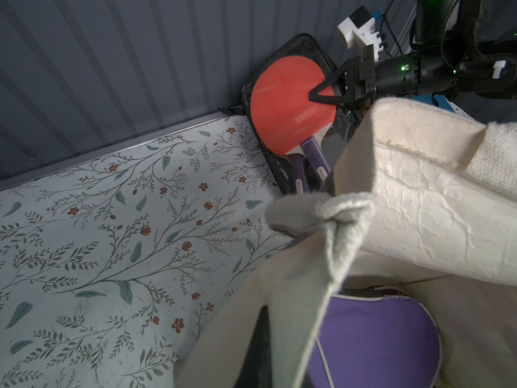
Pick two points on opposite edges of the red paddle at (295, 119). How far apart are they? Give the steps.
Real size ≈ 19.4 cm
Edges: (275, 61), (312, 165)
Size in the image = sqrt((312 - 275)^2 + (165 - 61)^2) = 110 px
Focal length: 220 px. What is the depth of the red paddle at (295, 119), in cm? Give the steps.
Depth = focal length * real size / size in the image = 220 * 19.4 / 110 = 38.8 cm
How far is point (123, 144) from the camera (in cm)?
43.9
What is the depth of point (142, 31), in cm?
34.6
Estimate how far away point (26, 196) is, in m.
0.370
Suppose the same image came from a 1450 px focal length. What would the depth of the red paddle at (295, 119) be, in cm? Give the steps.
Depth = focal length * real size / size in the image = 1450 * 19.4 / 110 = 255.7 cm
